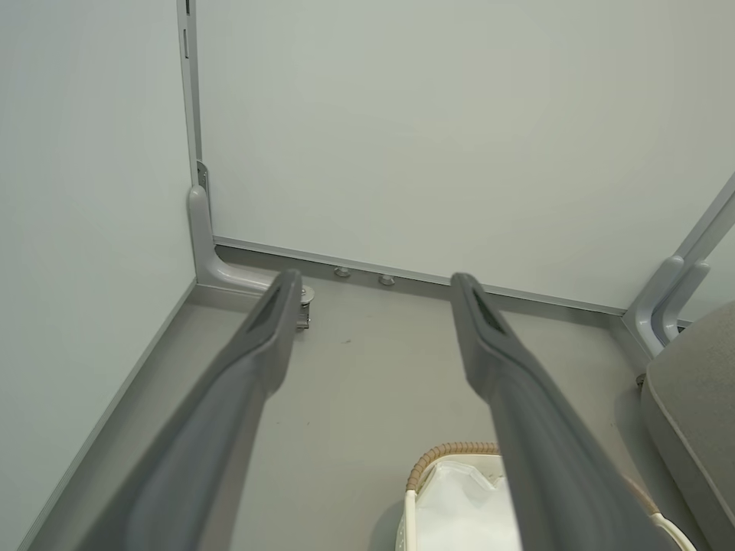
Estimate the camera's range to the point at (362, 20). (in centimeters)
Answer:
48.3
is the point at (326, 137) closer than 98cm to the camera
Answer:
yes
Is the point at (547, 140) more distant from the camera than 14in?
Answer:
yes
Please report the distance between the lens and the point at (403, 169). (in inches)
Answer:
24.0
